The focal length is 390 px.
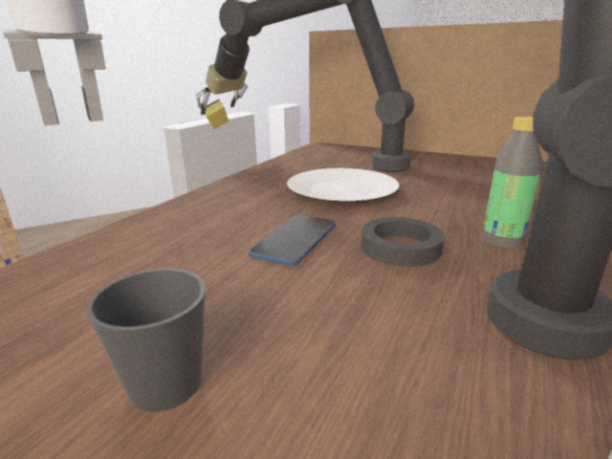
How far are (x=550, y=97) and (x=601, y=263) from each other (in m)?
0.14

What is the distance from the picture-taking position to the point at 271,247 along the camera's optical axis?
0.52 m

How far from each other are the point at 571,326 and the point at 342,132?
0.96m

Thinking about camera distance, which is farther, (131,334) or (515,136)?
(515,136)

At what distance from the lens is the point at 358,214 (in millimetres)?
655

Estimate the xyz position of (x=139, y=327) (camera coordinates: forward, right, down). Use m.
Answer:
(0.247, -0.105, 0.062)

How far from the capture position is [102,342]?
0.26 meters

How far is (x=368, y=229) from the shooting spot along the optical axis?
0.54 m

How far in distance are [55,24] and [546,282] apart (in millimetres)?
508

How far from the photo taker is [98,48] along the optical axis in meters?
0.42

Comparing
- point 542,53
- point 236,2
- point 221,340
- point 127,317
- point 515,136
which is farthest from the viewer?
point 542,53

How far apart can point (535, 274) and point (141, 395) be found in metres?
0.34

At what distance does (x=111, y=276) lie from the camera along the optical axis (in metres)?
0.47

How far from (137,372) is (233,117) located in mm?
1774

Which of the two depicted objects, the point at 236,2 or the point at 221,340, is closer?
the point at 221,340

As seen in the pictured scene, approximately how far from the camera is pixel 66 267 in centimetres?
49.5

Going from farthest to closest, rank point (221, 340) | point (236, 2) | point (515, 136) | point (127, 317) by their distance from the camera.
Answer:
point (236, 2) → point (515, 136) → point (221, 340) → point (127, 317)

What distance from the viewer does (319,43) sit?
44.45 inches

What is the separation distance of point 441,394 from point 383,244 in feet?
0.72

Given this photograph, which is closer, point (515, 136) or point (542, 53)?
point (515, 136)

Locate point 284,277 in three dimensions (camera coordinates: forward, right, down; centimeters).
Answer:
(46.6, -2.6, 5.8)

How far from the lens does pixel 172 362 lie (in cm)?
27.0

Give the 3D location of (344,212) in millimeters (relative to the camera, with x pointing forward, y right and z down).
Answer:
(664, 66, -28)
